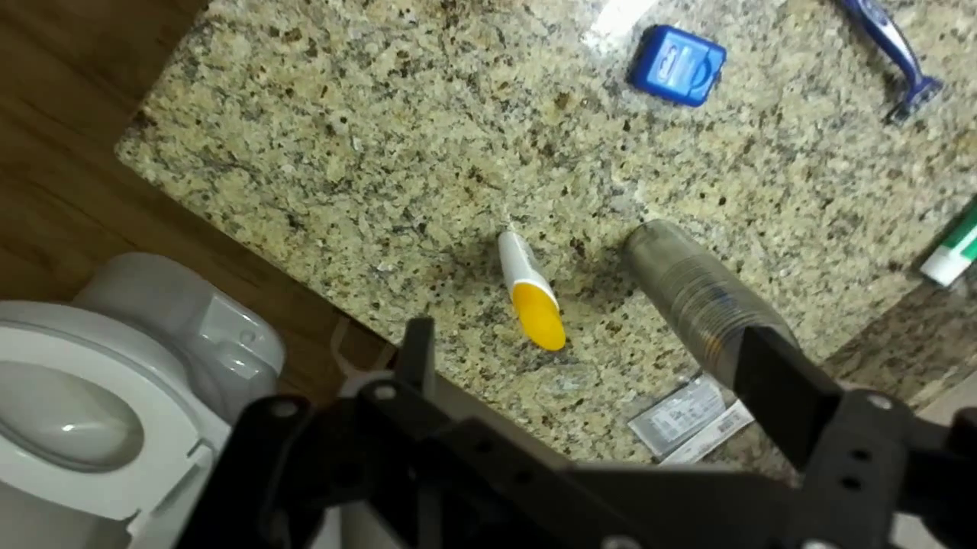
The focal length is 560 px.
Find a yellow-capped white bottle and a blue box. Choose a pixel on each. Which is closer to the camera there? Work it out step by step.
Yellow-capped white bottle: at (534, 300), depth ~ 32.5 cm
Blue box: at (680, 62), depth ~ 36.3 cm
Comparison: 32.5 < 36.3
Closer to the camera: yellow-capped white bottle
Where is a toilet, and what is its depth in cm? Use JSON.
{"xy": [137, 364], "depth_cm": 96.4}
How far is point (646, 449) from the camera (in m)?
0.529
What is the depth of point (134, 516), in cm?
111.2
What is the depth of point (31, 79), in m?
1.148
